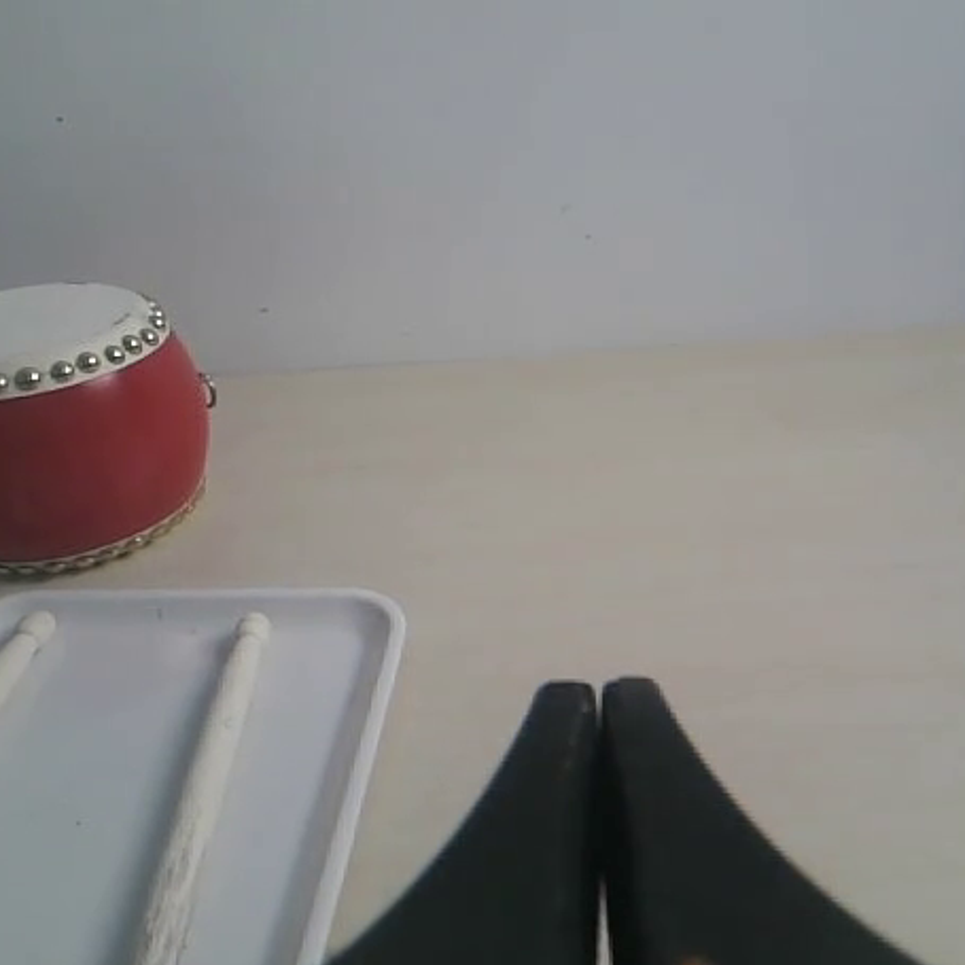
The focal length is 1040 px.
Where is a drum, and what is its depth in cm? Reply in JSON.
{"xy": [60, 401], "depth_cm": 44.5}
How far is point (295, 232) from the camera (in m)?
0.635
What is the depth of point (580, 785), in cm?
9.3
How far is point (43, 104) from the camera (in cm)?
58.6
